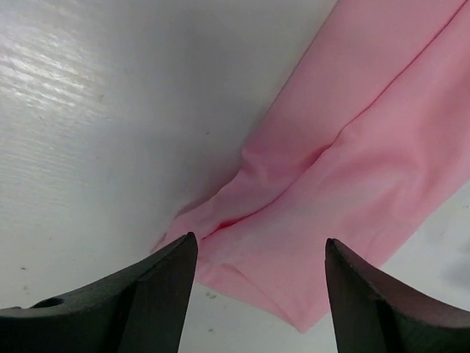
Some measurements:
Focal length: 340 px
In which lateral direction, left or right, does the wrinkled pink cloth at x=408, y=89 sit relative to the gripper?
Right.
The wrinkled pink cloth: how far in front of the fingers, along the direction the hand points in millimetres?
108 millimetres.
